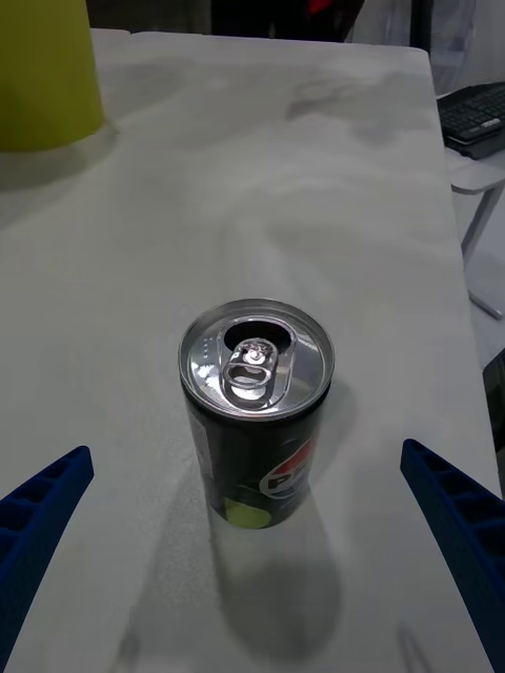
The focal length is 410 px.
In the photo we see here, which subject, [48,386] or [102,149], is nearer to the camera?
[48,386]

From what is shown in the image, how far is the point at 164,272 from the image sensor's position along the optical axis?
0.330 m

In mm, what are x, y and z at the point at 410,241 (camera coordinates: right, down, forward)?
(139, -85, 359)

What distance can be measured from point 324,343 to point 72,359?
19.1 cm

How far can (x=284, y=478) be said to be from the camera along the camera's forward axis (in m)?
0.157

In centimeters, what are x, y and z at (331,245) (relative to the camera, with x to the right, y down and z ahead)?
(6.9, -8.0, 35.4)

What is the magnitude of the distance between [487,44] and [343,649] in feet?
9.268

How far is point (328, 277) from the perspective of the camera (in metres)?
0.325

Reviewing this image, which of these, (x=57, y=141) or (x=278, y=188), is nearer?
(x=278, y=188)

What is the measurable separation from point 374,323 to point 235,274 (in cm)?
11.3

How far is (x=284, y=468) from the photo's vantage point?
5.88 inches

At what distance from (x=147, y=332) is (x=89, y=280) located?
80 millimetres

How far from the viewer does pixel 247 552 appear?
0.190 m

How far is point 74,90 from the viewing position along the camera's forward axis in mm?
469

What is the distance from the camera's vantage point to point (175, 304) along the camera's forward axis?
1.002 ft

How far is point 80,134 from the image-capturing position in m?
0.501

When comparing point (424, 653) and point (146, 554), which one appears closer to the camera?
point (424, 653)

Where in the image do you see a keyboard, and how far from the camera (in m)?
(475, 119), 0.924 m
